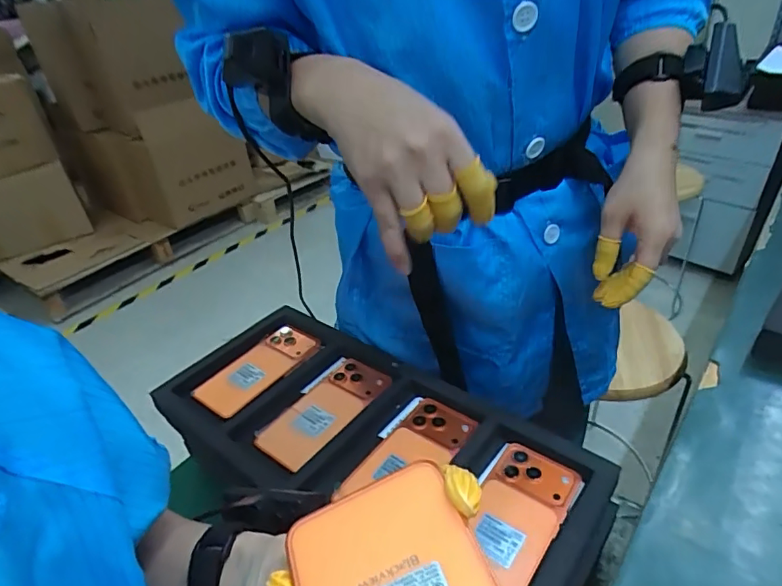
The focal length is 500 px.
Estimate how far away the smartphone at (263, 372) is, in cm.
64.9
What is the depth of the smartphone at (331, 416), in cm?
58.3
